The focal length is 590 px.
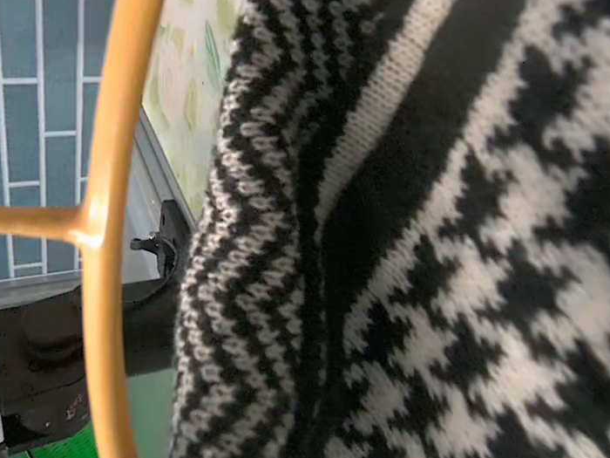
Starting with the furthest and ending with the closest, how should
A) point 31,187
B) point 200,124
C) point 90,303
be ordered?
point 31,187 > point 200,124 > point 90,303

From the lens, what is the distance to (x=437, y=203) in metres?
0.139

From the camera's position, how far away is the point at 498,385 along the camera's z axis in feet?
0.427

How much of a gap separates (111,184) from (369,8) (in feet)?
0.281

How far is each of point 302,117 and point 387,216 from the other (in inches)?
1.25

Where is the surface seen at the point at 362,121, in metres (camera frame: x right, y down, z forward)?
(0.014, -0.026, 0.152)

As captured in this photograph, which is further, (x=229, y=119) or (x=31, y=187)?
(x=31, y=187)

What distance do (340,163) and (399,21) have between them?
0.037m

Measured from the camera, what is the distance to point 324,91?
0.153 metres

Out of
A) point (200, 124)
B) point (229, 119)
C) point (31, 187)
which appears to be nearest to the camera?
point (229, 119)

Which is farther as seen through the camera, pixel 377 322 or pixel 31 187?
pixel 31 187

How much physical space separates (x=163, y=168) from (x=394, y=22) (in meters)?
0.398

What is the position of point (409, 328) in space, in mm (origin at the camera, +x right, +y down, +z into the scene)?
(24, 22, 151)

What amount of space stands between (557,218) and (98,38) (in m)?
0.563

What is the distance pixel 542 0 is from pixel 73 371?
1.055 ft

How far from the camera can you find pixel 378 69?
0.481 feet

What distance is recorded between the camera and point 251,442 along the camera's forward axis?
134 mm

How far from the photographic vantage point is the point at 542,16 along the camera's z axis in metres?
0.109

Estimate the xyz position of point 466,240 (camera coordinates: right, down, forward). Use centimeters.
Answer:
(3.4, 0.2, 13.3)

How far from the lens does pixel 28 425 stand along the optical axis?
35.7 centimetres

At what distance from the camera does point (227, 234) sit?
0.141 meters

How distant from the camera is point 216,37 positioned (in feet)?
1.198
